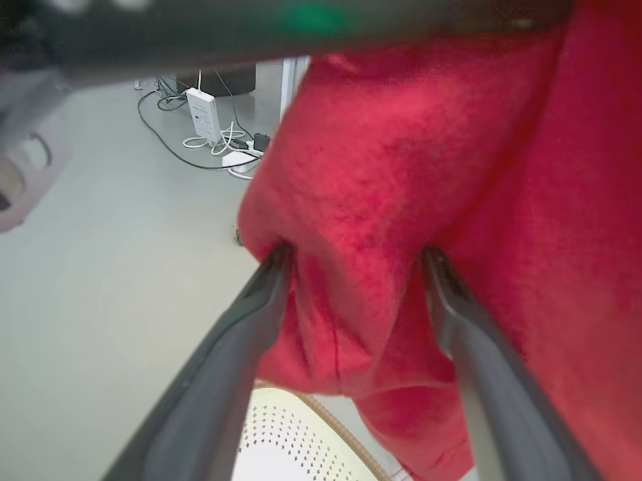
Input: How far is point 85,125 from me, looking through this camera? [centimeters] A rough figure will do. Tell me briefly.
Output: About 139 cm.
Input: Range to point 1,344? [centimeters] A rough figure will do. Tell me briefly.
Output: Around 61 cm.
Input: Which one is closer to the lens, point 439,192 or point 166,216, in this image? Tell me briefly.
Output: It's point 439,192.
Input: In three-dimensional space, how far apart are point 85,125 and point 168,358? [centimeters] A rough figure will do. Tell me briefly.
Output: 123 cm
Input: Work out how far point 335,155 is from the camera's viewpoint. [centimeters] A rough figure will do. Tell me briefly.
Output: 8 cm, roughly.
